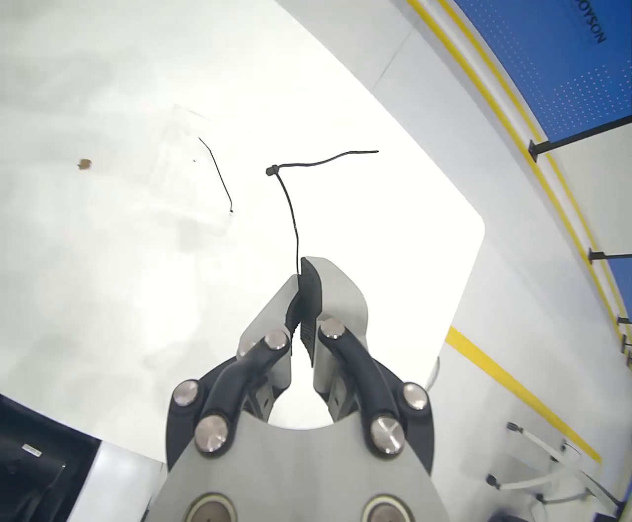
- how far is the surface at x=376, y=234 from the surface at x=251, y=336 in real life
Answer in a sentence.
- distance from the surface at x=251, y=336 to the surface at x=376, y=234 is roughly 33.1 cm
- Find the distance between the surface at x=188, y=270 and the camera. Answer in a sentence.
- The distance from the camera to the surface at x=188, y=270 comes out to 27.8 cm.
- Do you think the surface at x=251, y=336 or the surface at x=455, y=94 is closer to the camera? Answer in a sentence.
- For the surface at x=251, y=336 versus the surface at x=455, y=94, closer to the camera is the surface at x=251, y=336.
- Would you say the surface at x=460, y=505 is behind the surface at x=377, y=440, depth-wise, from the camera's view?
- yes
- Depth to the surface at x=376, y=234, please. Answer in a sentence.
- The image puts the surface at x=376, y=234 at a depth of 38.3 cm.
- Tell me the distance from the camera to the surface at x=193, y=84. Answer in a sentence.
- The depth at the surface at x=193, y=84 is 28.6 cm.
